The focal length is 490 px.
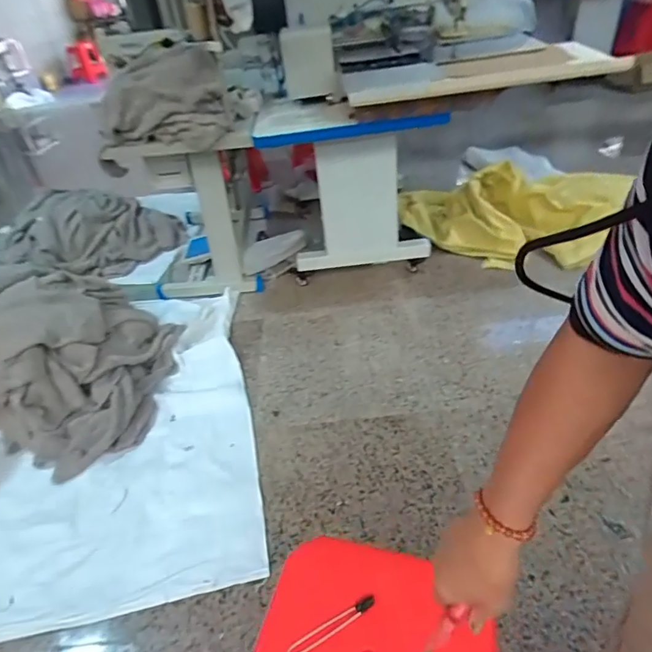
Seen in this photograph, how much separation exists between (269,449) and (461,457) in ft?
1.857

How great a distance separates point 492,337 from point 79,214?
1969 mm

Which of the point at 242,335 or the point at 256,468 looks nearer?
the point at 256,468

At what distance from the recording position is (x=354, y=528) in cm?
123.2

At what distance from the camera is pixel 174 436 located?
4.989 feet

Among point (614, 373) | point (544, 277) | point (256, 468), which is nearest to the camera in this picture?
point (614, 373)

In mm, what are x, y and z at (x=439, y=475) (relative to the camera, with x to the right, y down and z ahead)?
(311, 411, 1327)

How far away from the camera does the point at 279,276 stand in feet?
6.988

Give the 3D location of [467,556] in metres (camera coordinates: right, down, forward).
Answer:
(0.135, 0.220, 0.459)

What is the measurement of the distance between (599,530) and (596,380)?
0.978 meters

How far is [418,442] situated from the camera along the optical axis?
4.671 feet

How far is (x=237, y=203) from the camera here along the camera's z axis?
226.4 centimetres

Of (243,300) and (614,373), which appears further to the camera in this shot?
(243,300)

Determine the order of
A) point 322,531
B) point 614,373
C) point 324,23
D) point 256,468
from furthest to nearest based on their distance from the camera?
point 324,23
point 256,468
point 322,531
point 614,373

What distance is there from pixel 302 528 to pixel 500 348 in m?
0.897

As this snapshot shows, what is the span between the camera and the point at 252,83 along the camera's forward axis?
1892 mm

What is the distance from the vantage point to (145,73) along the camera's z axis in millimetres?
1593

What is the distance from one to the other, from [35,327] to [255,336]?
730 millimetres

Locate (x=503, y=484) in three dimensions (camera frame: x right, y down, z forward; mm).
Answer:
(154, 138, 421)

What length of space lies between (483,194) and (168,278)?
142.5 cm

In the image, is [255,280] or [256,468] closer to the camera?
[256,468]

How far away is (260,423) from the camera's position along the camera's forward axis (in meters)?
1.531

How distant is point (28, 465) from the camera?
58.23 inches
